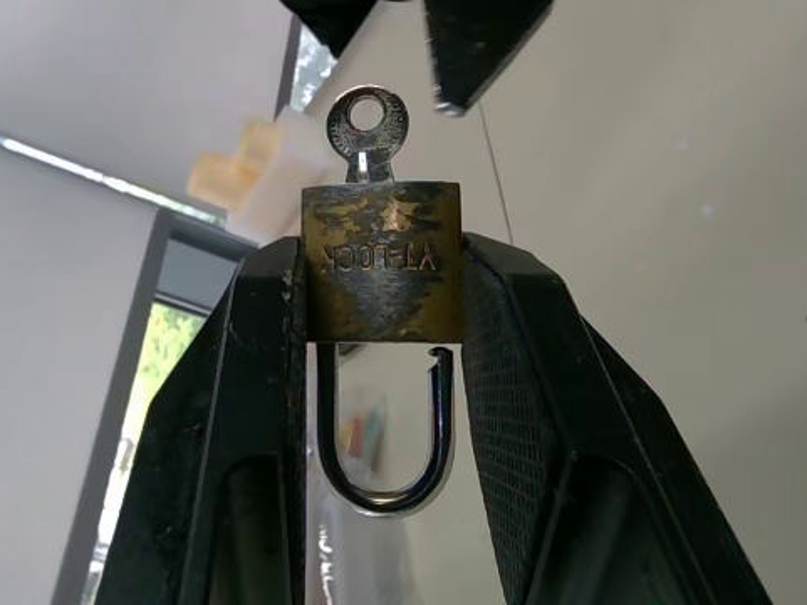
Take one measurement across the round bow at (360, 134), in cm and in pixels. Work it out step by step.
True size ≈ 1.3 cm
Endpoints: (326, 134), (406, 134)
Size in the image = 406 − 326 = 80 px
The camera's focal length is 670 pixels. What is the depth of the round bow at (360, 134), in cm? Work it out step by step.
Depth = focal length × true size ÷ size in the image = 670 × 1.3 ÷ 80 = 10.9 cm
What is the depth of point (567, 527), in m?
0.062
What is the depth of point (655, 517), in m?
0.055
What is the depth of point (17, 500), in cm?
68.4
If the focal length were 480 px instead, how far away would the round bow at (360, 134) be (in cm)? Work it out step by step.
Depth = focal length × true size ÷ size in the image = 480 × 1.3 ÷ 80 = 7.8 cm
